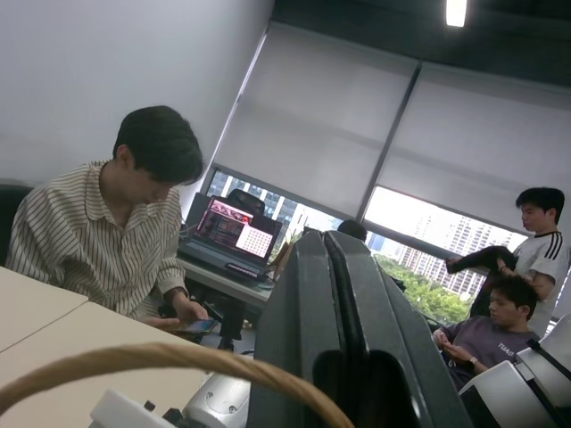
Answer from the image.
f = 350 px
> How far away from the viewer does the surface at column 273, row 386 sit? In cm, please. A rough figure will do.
Roughly 6 cm
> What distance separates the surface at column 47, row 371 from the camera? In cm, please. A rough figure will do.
Roughly 6 cm
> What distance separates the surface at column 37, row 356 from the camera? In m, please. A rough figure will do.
Roughly 0.46 m
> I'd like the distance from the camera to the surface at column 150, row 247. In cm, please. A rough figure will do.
Roughly 105 cm
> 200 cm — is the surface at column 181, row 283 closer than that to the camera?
Yes
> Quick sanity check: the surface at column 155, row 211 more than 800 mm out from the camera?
Yes
